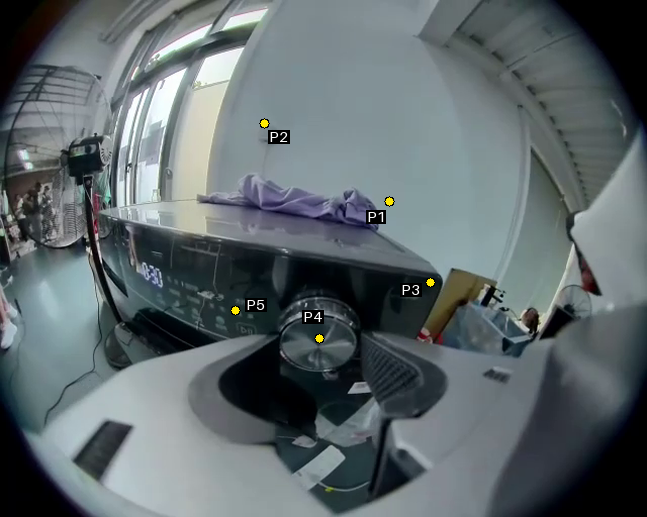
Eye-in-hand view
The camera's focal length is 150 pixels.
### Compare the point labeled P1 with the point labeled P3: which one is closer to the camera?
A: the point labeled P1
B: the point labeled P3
B

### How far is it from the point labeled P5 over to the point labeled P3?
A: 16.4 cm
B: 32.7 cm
A

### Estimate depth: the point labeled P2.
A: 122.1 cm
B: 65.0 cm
B

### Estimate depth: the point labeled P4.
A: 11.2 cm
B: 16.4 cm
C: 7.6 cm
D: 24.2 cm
A

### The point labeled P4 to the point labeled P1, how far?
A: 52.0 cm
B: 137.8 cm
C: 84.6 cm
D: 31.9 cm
C

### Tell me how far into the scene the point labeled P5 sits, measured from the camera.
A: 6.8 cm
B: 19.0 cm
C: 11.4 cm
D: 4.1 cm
C

